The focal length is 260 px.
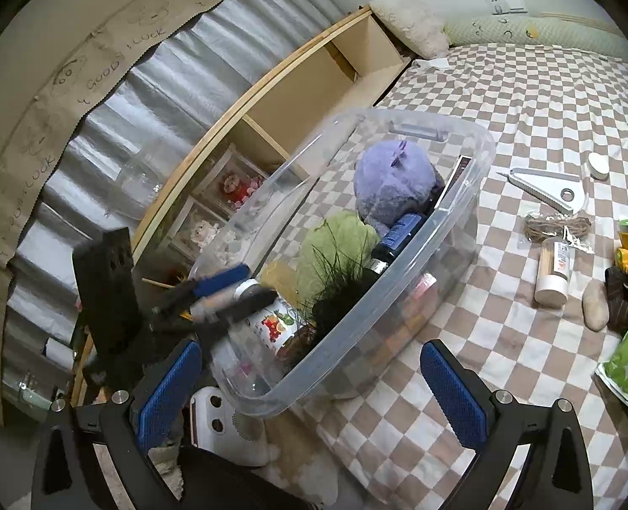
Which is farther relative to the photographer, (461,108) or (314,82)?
(314,82)

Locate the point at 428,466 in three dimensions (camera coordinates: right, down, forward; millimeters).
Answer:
(140, 253, 210)

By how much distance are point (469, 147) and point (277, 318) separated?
12.22 inches

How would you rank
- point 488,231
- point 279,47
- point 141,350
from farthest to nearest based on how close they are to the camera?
1. point 279,47
2. point 488,231
3. point 141,350

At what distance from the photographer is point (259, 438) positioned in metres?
0.581

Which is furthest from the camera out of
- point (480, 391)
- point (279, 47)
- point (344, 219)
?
point (279, 47)

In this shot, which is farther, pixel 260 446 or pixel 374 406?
pixel 260 446

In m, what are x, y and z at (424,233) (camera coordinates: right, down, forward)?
(0.086, -0.018, 0.190)

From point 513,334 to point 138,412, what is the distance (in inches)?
14.28

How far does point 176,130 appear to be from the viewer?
27.24 inches

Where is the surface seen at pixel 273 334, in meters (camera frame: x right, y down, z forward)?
(-0.052, 0.102, 0.319)

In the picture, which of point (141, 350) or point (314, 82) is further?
point (314, 82)

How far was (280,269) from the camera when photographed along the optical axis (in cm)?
39.7

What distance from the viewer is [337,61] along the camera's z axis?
0.896 m

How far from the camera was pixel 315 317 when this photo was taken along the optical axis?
0.305 metres

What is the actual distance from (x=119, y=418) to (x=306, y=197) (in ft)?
2.171

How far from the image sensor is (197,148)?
48.6 cm

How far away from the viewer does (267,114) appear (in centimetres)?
80.6

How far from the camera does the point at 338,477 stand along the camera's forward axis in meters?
0.435

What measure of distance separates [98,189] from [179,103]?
377mm

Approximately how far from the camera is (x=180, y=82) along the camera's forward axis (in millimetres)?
637

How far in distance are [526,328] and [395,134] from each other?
320 millimetres

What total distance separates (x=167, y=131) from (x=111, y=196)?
377mm
